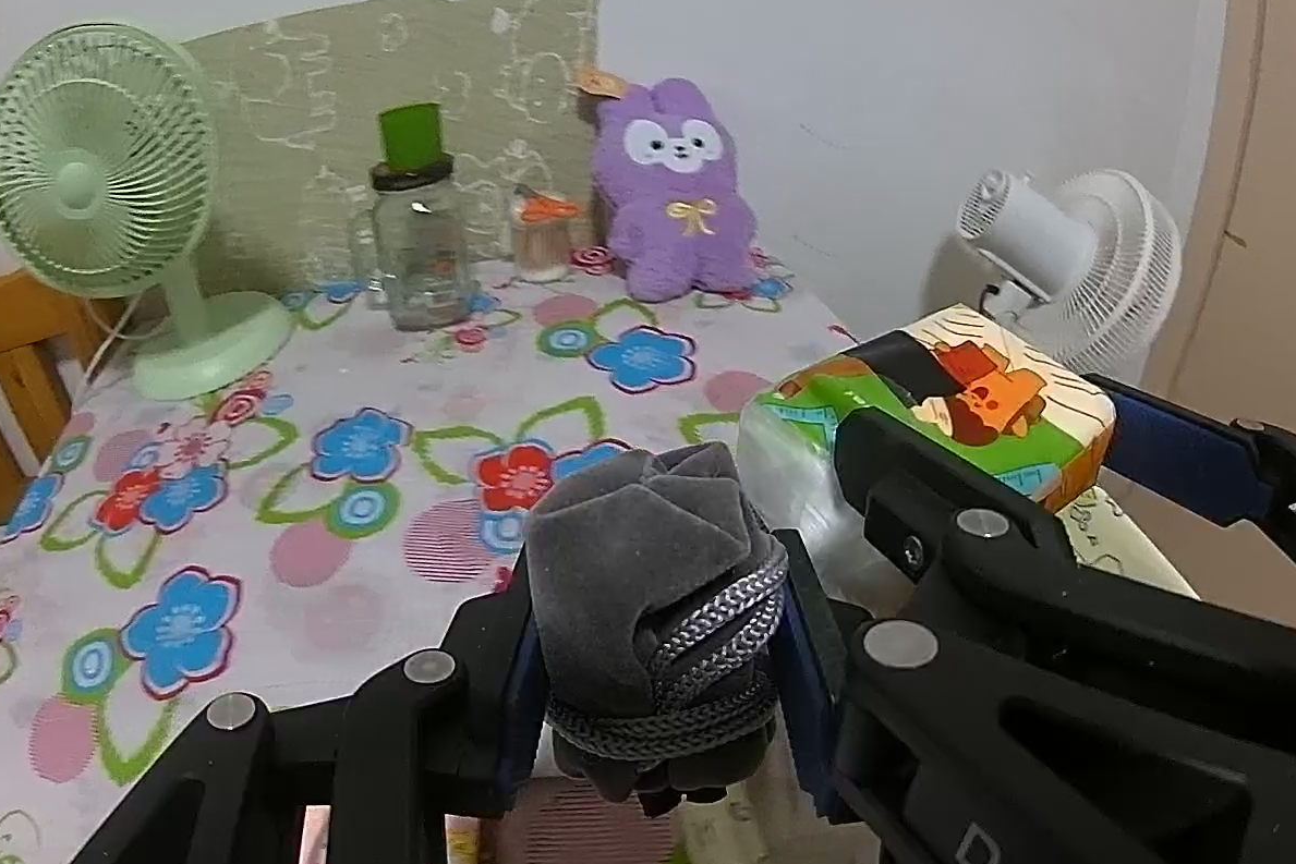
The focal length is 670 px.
Q1. The grey velvet drawstring pouch at 652,568 is fixed. To meet it, should the green desk fan at 106,175 go farther from the camera or closer to the camera? Reply with one of those two words.
A1. Closer.

Q2. Would a person carrying the small toothpick jar at 542,234 over to the pack at 958,402 have to move it toward the right or the left side of the photo?
A2. Right.

Q3. To get to the grey velvet drawstring pouch at 652,568, which way along the depth axis does the small toothpick jar at 542,234 move, closer to the camera or farther from it?
A3. Closer.

Q4. Right or left? Which way must the green desk fan at 106,175 be moved for it to appear horizontally centred in the photo?
A4. Right.

Q5. Is the measured width of the purple plush bunny at 675,184 above 2 inches?
A5. Yep.

Q6. With the green desk fan at 106,175 as the destination, does the pack at 958,402 travel closer to the camera or farther from the camera?
A6. Farther.

Q7. In terms of the image's left and right, which way does the purple plush bunny at 675,184 go to reach the green lid at 412,136?
A7. Left.

Q8. To be placed on the pack at 958,402, does the grey velvet drawstring pouch at 652,568 have to go down or up in the frame?
A8. Up.

